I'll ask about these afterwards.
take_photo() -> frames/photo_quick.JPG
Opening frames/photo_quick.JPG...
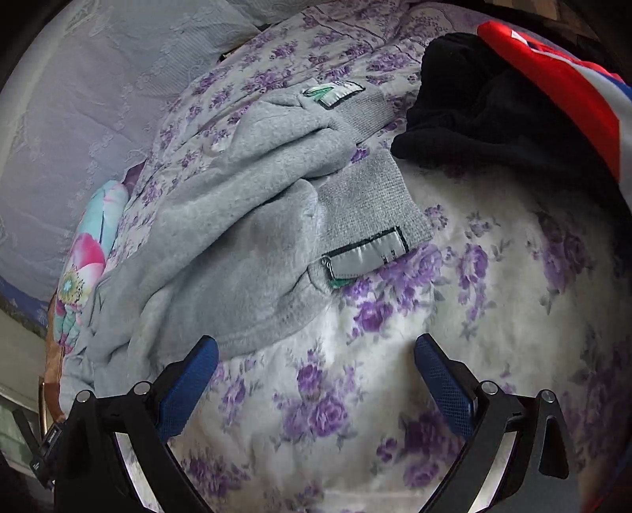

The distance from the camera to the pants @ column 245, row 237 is 0.17 metres.
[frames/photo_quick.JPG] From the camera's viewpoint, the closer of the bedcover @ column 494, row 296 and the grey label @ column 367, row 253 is the bedcover.
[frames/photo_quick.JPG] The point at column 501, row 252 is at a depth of 0.10 metres.
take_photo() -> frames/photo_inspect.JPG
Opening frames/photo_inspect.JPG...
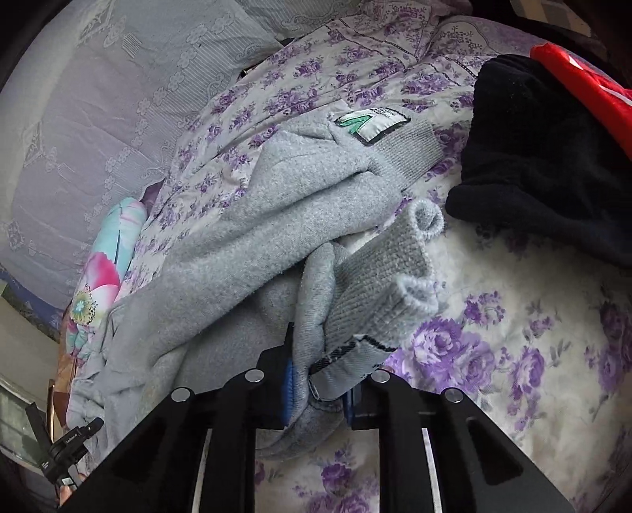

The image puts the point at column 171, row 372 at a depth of 0.15 metres.
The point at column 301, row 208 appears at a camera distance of 0.14 metres.
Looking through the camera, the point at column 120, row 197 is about 0.55 metres away.
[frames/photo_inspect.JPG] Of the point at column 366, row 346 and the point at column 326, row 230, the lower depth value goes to the point at column 366, row 346.
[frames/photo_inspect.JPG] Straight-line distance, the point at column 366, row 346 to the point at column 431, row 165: 0.15 metres.
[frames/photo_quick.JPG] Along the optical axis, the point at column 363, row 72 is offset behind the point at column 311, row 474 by 0.16 metres.
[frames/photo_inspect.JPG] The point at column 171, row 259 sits 0.14 metres from the camera.
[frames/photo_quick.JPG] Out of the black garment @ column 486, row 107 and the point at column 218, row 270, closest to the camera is the black garment @ column 486, row 107.
